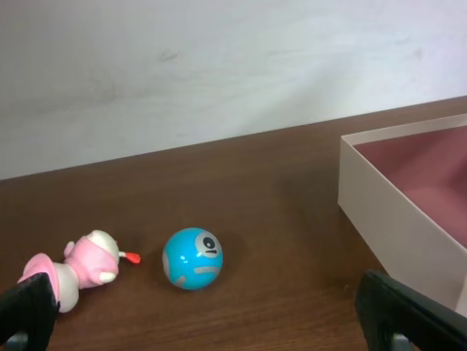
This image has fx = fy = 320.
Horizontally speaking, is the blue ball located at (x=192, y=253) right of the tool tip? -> No
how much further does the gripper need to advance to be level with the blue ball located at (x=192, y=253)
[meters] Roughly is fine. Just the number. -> 0.16
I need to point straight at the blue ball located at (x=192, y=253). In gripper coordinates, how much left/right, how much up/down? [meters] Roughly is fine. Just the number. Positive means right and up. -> (-0.02, -0.12)
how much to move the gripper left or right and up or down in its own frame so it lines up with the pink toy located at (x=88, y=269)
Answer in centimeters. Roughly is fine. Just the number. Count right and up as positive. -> (-12, -15)
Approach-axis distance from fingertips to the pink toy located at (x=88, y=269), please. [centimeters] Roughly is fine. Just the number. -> 17
